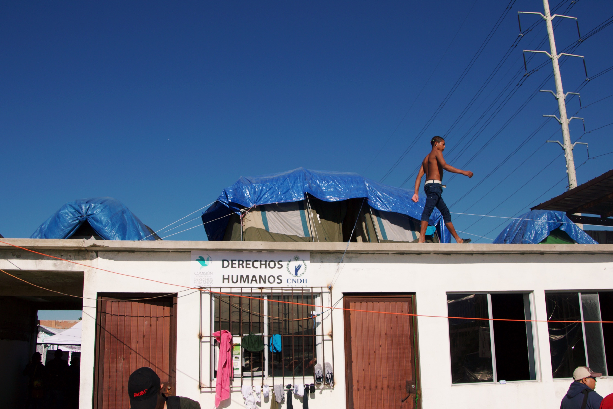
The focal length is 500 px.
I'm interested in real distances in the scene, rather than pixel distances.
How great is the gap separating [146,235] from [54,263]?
351cm

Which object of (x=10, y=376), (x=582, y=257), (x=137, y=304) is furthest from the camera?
(x=10, y=376)

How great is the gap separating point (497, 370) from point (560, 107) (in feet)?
39.1

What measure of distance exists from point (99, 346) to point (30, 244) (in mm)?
1883

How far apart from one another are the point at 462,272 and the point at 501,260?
784mm

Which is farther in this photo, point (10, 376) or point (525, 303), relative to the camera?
point (10, 376)

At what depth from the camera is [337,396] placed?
7.97 meters

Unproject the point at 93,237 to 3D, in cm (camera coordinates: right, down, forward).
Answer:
(-365, 57, 845)

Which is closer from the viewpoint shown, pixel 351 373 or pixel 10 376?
pixel 351 373

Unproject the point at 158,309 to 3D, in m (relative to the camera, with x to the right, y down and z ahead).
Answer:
(-2.38, 1.69, 7.97)

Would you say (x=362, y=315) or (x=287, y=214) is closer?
(x=362, y=315)

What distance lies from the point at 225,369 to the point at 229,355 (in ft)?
0.71

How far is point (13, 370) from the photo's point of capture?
11.9m

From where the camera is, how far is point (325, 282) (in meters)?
8.36

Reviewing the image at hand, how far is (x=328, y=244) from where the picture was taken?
833 centimetres

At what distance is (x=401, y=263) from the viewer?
8639mm

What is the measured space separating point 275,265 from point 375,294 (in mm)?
1777

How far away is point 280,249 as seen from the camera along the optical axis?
824 cm

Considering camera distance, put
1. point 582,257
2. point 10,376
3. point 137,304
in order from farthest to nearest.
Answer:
point 10,376, point 582,257, point 137,304

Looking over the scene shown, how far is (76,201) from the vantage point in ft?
34.5

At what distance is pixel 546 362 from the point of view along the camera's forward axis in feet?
28.7

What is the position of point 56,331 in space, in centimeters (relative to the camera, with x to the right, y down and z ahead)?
(-1384, 700, 2714)

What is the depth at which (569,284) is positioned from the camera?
361 inches
